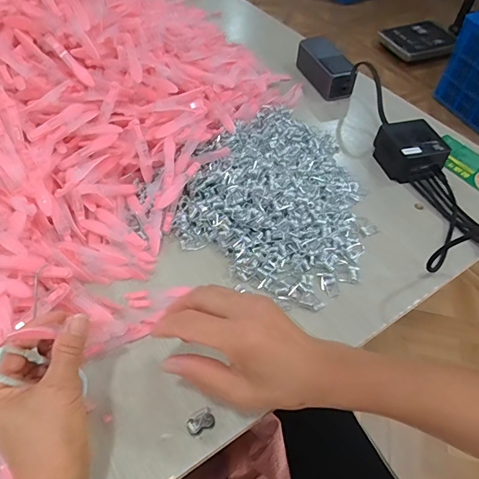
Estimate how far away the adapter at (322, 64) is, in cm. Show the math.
Endpoints: (302, 39), (350, 95)
Actual span ≈ 13.0 cm
Span in the image = √((350 - 302)² + (95 - 39)²) = 74 px
Focal length ≈ 400 px
Distance = focal length · actual span / span in the image = 400 · 13.0 / 74 = 70.3 cm
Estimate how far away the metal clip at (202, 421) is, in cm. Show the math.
Endpoints: (187, 430), (214, 416)
Actual span ≈ 2.7 cm
Span in the image = √((214 - 187)² + (430 - 416)²) = 30 px
Distance = focal length · actual span / span in the image = 400 · 2.7 / 30 = 36.0 cm
